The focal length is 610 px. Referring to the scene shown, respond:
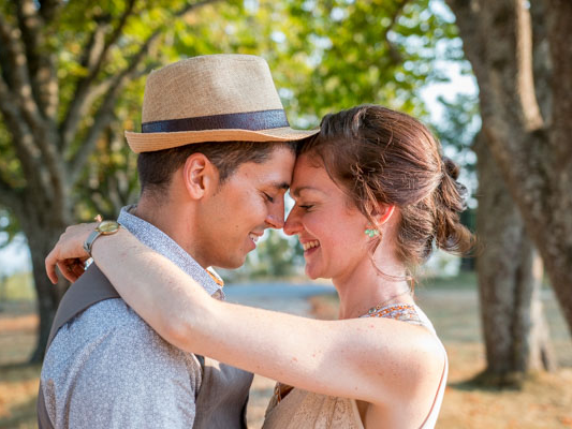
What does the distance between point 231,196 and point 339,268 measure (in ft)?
1.76

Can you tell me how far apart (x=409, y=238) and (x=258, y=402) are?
6.64m

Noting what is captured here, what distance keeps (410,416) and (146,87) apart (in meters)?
1.41

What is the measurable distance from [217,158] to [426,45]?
866 cm

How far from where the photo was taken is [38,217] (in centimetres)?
977

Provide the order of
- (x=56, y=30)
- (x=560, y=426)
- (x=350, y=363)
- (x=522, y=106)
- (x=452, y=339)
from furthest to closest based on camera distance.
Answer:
1. (x=452, y=339)
2. (x=56, y=30)
3. (x=560, y=426)
4. (x=522, y=106)
5. (x=350, y=363)

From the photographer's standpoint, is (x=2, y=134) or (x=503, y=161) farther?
(x=2, y=134)

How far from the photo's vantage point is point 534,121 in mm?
4949

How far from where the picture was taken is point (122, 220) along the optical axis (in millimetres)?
2126

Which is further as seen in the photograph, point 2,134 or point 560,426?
point 2,134

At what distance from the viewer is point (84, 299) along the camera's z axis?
177cm

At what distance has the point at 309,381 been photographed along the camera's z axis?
1746 mm

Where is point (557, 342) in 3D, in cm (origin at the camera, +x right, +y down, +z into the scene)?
(551, 260, 1243)

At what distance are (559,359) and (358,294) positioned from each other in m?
9.61

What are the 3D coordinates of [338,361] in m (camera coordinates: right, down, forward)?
(0.15, 0.43, 1.79)

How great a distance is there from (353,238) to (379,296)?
236mm

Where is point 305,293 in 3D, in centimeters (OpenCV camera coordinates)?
(76, 311, 2395)

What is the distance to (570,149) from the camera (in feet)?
15.2

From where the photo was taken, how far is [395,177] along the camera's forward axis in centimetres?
221

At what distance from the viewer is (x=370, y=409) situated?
2.00 meters

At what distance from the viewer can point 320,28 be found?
1023 cm

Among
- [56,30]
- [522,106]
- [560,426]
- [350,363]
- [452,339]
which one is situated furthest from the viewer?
[452,339]

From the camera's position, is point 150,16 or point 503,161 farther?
point 150,16
